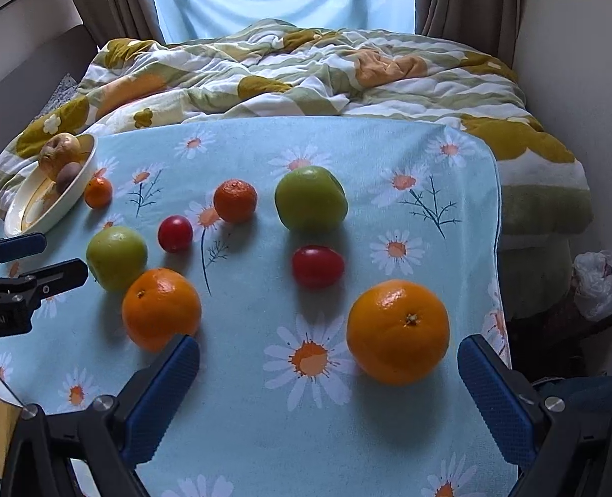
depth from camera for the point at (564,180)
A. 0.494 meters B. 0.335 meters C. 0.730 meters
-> B. 0.335 meters
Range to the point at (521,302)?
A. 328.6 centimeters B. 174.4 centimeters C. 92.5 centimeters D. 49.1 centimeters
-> D. 49.1 centimeters
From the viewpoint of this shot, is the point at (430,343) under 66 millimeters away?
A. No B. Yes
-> A. No
